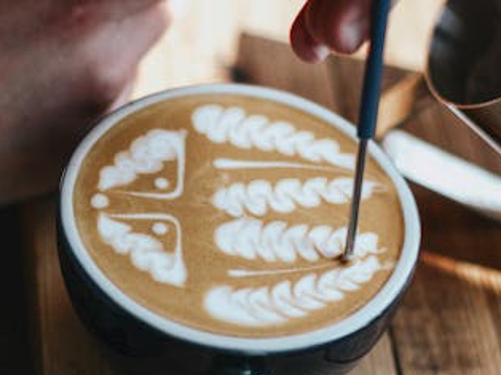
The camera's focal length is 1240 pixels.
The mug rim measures 11.1 cm across.
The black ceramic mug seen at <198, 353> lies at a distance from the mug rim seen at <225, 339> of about 0.9 cm.
